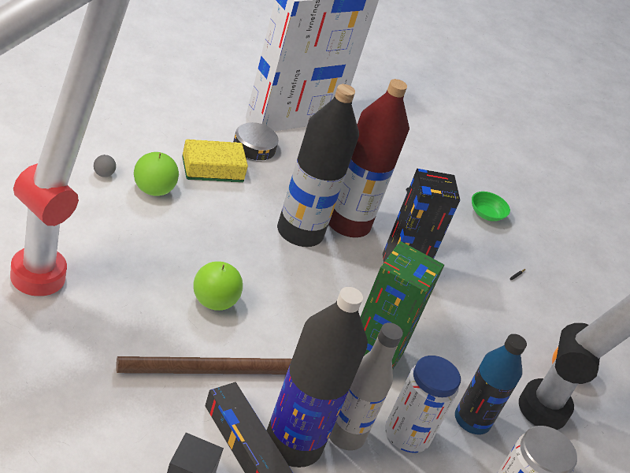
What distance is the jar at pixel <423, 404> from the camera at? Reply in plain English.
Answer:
Its depth is about 1.43 meters.
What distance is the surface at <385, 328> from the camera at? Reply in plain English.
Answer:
Its depth is about 1.35 meters.
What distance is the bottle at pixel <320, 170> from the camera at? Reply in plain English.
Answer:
Its depth is about 1.67 meters.
